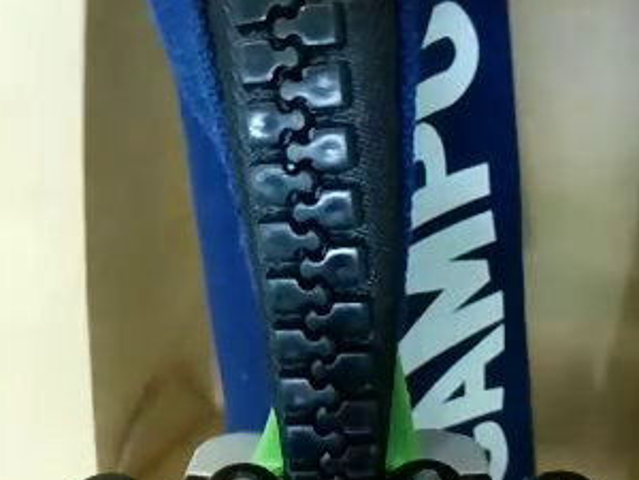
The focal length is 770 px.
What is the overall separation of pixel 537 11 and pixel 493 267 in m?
0.115

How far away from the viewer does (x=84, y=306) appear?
0.772 feet

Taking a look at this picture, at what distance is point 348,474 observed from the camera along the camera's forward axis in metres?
0.105

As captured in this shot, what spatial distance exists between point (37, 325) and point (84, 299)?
2.4 centimetres

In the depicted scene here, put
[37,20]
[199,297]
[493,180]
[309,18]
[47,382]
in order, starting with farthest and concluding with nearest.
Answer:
[199,297]
[47,382]
[37,20]
[493,180]
[309,18]

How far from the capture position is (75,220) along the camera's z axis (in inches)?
8.92

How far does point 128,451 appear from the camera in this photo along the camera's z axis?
0.267 m

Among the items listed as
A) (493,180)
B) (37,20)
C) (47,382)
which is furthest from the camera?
(47,382)

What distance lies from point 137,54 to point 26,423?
13.5 centimetres

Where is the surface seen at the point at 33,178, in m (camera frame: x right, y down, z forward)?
(-0.088, -0.019, 0.228)

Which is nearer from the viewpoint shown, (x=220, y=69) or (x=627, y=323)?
(x=220, y=69)

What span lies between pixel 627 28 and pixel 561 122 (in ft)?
0.128

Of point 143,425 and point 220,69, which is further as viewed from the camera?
point 143,425

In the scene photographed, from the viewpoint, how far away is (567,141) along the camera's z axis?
0.827ft

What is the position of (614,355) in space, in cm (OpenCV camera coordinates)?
(10.8, 4.3, 26.9)

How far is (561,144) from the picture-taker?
0.253m

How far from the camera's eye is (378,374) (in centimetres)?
10.1

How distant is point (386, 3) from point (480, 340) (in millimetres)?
104

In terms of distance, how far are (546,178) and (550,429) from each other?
3.92 inches

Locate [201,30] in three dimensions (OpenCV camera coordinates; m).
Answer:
(-0.014, -0.025, 0.091)

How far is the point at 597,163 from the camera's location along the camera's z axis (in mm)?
251

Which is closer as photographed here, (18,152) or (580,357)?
(18,152)

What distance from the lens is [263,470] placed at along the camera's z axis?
0.367 feet
